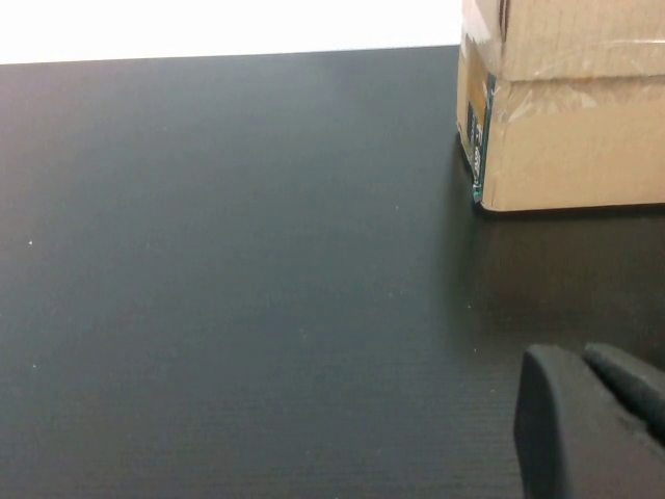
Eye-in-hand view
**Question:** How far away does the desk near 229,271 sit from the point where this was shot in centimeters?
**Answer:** 32.2 cm from the camera.

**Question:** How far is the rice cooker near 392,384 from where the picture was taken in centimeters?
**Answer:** I don't see a rice cooker.

